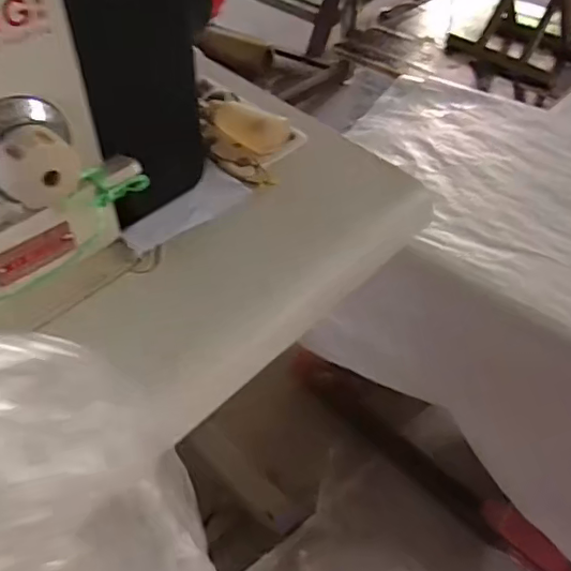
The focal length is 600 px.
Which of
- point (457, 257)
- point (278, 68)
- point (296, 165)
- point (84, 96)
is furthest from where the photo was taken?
point (278, 68)

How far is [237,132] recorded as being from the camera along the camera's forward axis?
0.51 m

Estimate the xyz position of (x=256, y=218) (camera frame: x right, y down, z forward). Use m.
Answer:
(-0.022, -0.052, 0.460)

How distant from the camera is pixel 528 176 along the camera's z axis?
2.630ft

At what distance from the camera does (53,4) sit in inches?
12.45

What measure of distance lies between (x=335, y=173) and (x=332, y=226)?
0.181ft

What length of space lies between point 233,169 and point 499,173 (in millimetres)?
459

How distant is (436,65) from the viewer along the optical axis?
129.7 cm

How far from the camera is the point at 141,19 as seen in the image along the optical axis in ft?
1.19

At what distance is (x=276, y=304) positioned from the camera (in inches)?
16.63

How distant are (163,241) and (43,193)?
11.3 cm

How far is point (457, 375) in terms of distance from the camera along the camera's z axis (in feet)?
2.35

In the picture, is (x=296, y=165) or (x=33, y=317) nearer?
(x=33, y=317)

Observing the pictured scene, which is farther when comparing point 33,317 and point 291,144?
point 291,144

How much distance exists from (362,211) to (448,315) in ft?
1.00

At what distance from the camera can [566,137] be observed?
85.6 centimetres

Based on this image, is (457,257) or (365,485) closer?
(457,257)

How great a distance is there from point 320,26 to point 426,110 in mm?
965

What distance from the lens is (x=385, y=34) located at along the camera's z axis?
4.580 feet

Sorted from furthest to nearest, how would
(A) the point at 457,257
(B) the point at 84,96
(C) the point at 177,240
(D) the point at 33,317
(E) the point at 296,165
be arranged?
(A) the point at 457,257, (E) the point at 296,165, (C) the point at 177,240, (D) the point at 33,317, (B) the point at 84,96

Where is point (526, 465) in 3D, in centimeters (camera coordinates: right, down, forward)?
(27.5, 20.5, 66.8)

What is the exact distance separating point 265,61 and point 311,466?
1.21 m

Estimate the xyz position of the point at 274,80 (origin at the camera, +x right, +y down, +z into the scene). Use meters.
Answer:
(-0.031, -0.614, 1.778)
